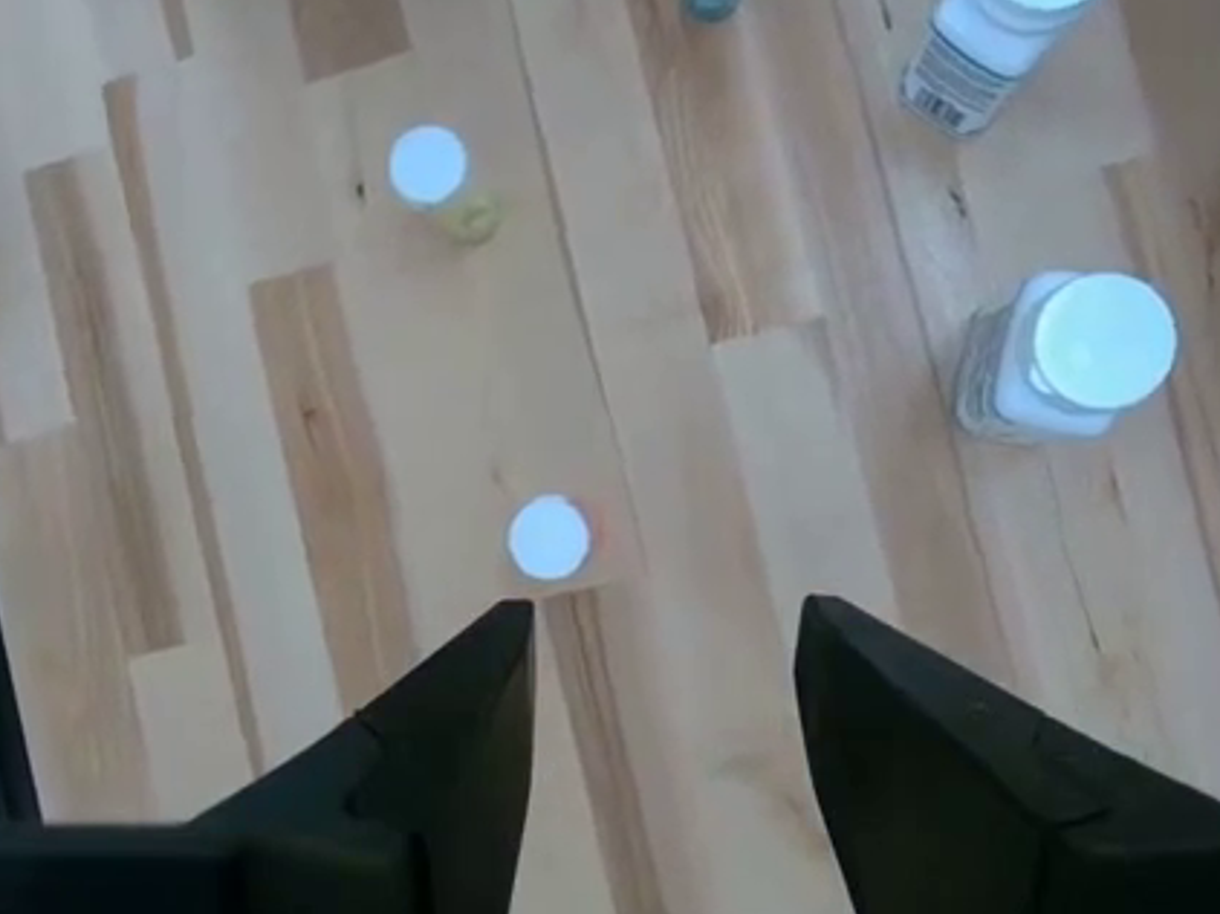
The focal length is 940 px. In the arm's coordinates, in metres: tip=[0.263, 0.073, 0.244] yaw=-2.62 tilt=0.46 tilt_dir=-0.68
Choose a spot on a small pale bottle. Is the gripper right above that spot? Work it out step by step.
Small pale bottle: pixel (1068, 354)
Going straight down, the gripper lands at: (726, 576)
Offset right in the picture ≈ 0.099 m
Offset up in the picture ≈ 0.068 m
Picture right, in the arm's axes = (cos(yaw), sin(yaw)) = (cos(-2.62), sin(-2.62)) = (-0.867, -0.498)
Picture up, in the arm's axes = (-sin(yaw), cos(yaw)) = (0.498, -0.867)
Move = offset right × picture right + offset up × picture up = 0.099 × (-0.867, -0.498) + 0.068 × (0.498, -0.867) = (-0.052, -0.108) m
Goal = tip + move = (0.263, 0.073) + (-0.052, -0.108) = (0.211, -0.035) m
Distance to move = √((-0.052)² + (-0.108)²) = 0.120 m
Lined up (within 0.02 m)? 0.120 ≥ 0.02, so no
